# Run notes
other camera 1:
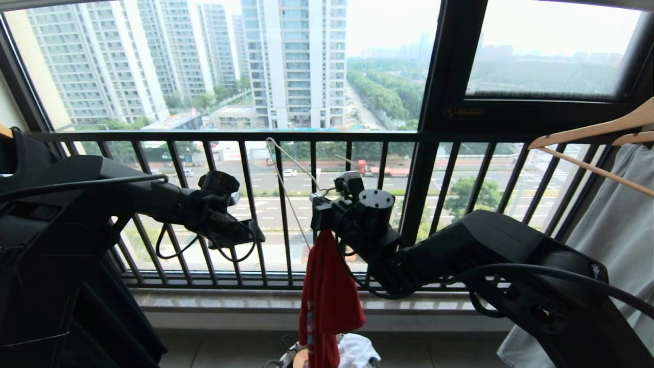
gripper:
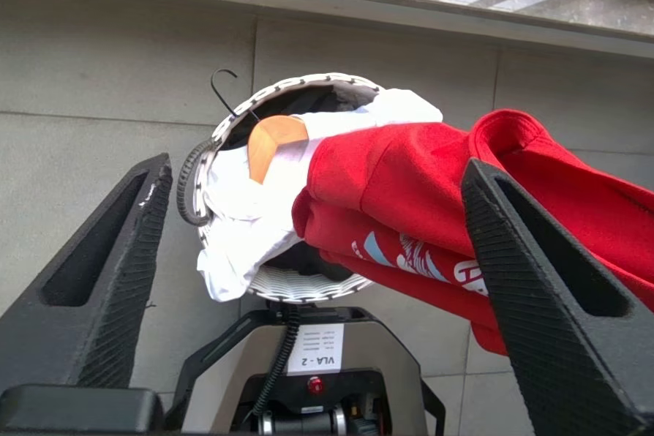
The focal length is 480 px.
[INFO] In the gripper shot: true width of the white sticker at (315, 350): 97 mm
